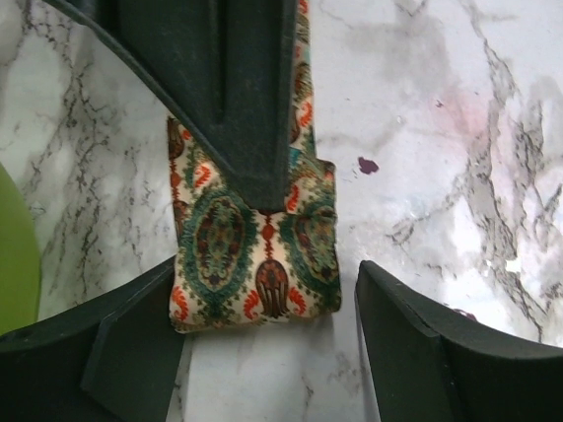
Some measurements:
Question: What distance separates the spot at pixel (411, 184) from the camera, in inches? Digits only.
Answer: 6.7

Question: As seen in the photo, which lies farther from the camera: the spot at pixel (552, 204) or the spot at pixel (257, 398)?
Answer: spot at pixel (552, 204)

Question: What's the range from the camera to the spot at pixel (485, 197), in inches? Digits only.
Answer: 6.7

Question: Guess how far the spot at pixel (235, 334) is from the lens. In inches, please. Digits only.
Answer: 5.8

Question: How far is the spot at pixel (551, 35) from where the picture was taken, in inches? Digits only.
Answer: 7.9

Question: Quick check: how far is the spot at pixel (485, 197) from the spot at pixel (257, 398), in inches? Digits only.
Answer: 5.1

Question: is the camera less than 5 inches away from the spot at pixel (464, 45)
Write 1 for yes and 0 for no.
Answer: 0

